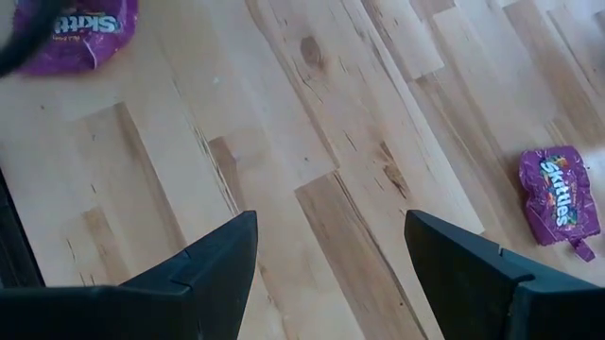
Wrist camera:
- What is the projected distance from the fingertips to the purple packet near (560, 206) along the approach direction, in metres? Return JSON.
- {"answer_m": 0.135}
- How far laterally do the gripper fingers have to travel to be aligned with the purple packet near (560, 206), in metres? Return JSON. Positive means left.
- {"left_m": -0.203}
